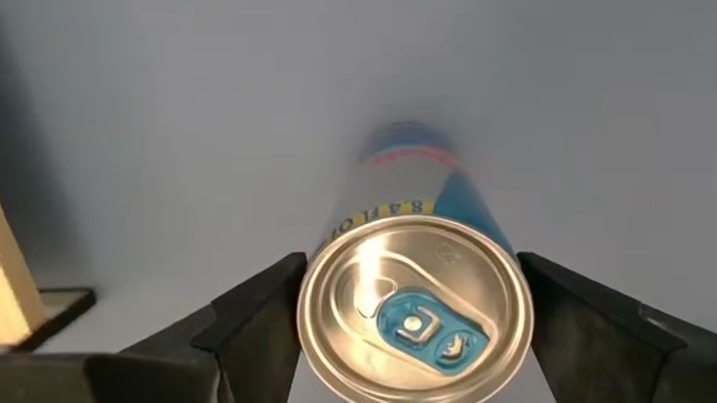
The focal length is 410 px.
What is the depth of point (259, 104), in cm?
20.7
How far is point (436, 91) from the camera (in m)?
0.197
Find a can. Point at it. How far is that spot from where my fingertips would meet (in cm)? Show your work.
Where the fingertips would meet: at (413, 273), depth ≈ 11.0 cm
Can: at (414, 309), depth ≈ 8.7 cm
Forward = object depth - fingertip depth = 8.7 - 11.0 = -2.3 cm
Right of the fingertips ≈ -0.2 cm
Down from the fingertips ≈ 0.4 cm
Distance = sqrt(forward^2 + right^2 + down^2) = sqrt((-2.3)^2 + (-0.2)^2 + 0.4^2) = 2.3 cm
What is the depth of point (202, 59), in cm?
20.2
